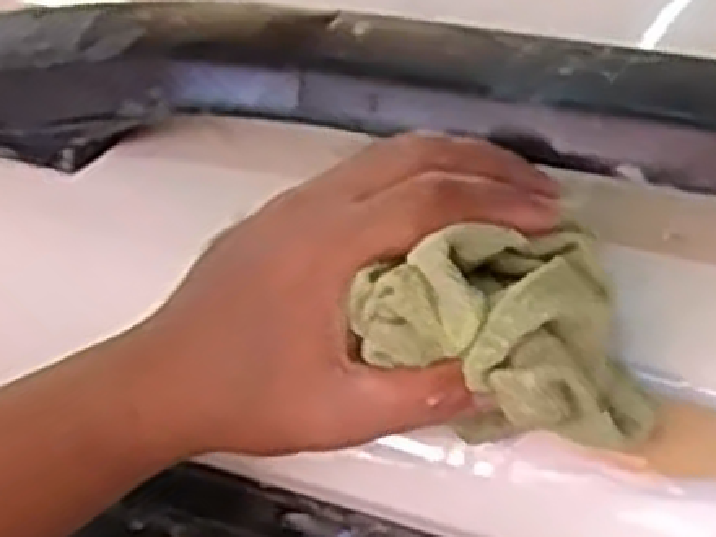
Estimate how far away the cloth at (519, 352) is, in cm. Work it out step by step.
Endpoints: (350, 333), (616, 335)
Physical size ≈ 8.4 cm
Size in the image = √((616 - 350)² + (335 - 333)²) = 266 px
Focal length ≈ 1250 px
Depth = focal length · physical size / size in the image = 1250 · 8.4 / 266 = 39.5 cm
